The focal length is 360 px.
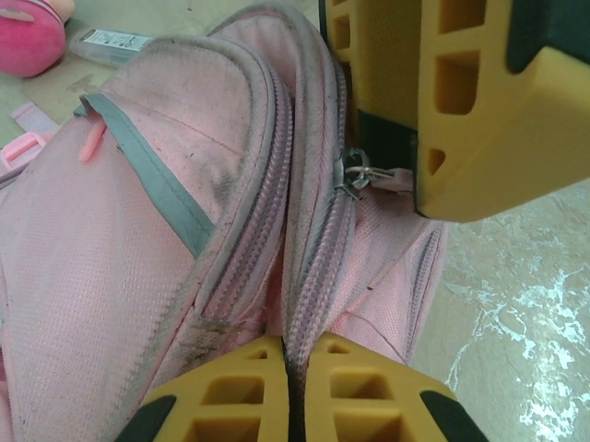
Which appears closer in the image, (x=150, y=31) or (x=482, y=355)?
(x=482, y=355)

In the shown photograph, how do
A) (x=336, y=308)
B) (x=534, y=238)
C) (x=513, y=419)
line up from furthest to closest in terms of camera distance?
(x=534, y=238), (x=513, y=419), (x=336, y=308)

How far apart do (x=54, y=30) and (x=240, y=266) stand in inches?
17.93

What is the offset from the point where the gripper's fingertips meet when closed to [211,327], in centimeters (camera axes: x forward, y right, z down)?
(0.3, -2.3, -0.6)

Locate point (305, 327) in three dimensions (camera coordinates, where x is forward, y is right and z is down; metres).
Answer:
(0.081, 0.003, 0.024)

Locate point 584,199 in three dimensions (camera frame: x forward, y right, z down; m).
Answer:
(0.244, 0.200, -0.015)

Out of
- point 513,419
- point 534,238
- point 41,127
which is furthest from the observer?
point 41,127

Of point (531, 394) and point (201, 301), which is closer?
point (201, 301)

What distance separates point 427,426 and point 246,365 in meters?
0.036

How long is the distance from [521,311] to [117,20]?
548mm

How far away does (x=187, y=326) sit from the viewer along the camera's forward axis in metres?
0.096

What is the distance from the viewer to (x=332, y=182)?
0.088m

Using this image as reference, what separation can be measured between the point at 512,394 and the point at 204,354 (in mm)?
176

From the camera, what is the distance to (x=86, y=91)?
0.392 m

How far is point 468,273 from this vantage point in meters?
0.228

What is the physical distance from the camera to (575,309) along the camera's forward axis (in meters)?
0.208

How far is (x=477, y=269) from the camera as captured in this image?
22.8cm

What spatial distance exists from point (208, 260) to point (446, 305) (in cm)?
17.6

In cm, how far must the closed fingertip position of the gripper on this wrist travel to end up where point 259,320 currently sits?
1.5

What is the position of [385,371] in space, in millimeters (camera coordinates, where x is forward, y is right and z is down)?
(70, 18, 29)

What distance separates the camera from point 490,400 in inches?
7.47

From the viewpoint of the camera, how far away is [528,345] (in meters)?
0.201

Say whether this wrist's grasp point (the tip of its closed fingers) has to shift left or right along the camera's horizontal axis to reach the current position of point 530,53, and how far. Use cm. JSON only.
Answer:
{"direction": "right", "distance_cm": 2.6}

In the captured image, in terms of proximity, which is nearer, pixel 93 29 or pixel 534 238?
pixel 534 238

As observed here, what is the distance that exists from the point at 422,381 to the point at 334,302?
26mm

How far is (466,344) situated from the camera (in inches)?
8.09

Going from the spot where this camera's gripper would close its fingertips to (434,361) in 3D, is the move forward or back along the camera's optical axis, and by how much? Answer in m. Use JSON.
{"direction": "forward", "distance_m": 0.110}
